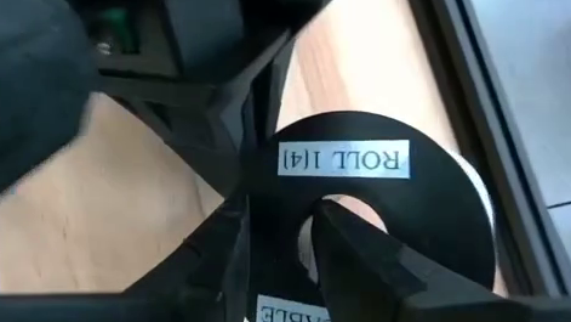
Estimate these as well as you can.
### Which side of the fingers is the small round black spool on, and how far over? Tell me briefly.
1.3 in to the right or so.

